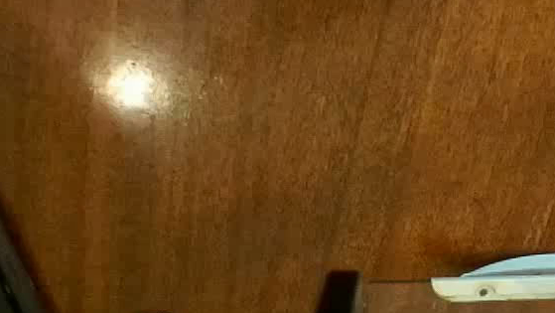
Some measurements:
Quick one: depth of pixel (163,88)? 47 cm
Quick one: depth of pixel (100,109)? 48 cm
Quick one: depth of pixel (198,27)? 46 cm
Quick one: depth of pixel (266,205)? 50 cm
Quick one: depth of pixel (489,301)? 51 cm
